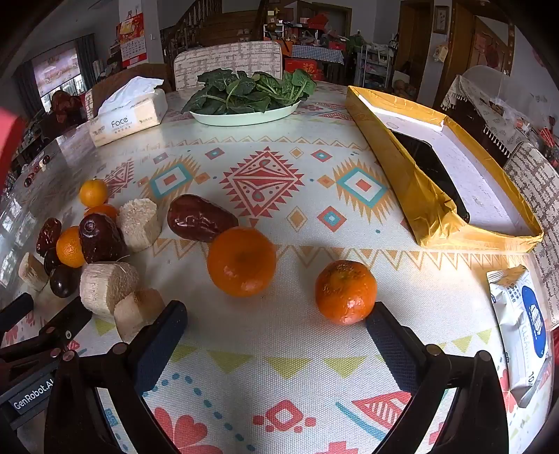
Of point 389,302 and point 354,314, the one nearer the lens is point 354,314.
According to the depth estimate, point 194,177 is 19.0 cm from the camera.
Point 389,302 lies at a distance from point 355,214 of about 7.4 cm.
